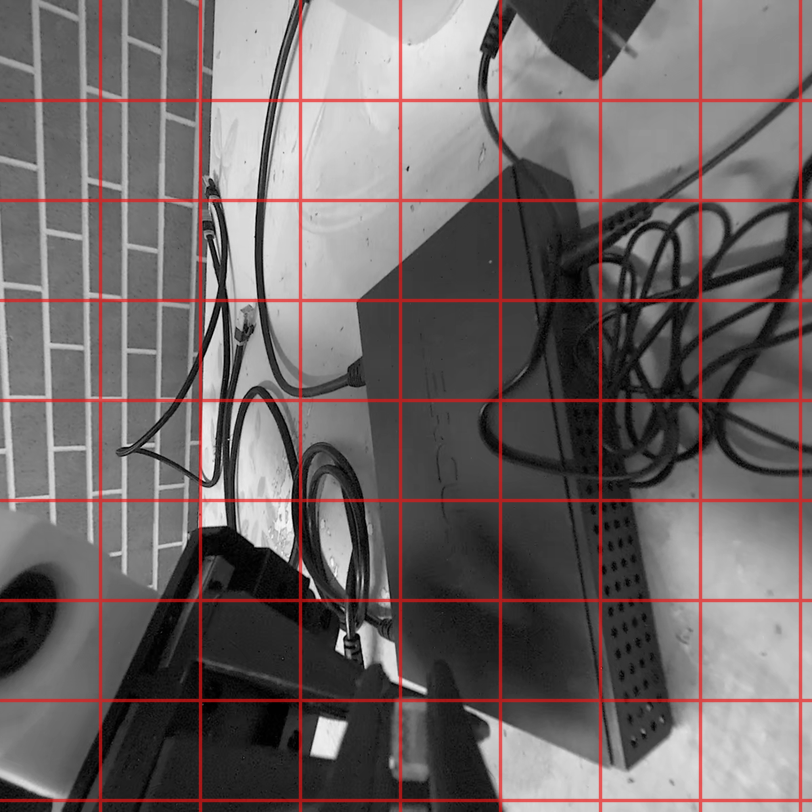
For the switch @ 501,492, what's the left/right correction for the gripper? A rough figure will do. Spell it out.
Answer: Right: three centimetres
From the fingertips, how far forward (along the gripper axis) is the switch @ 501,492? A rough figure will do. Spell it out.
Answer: Six centimetres
